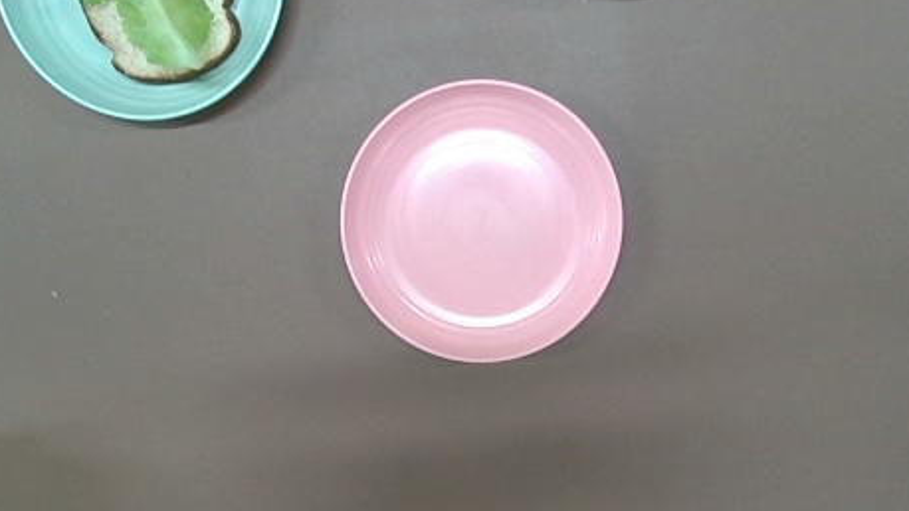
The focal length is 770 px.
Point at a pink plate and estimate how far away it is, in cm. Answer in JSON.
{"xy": [484, 201], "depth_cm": 55.8}
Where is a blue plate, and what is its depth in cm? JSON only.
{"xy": [42, 16], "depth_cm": 53.1}
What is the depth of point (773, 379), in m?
0.578
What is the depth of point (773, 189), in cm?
55.6
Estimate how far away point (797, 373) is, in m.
0.577
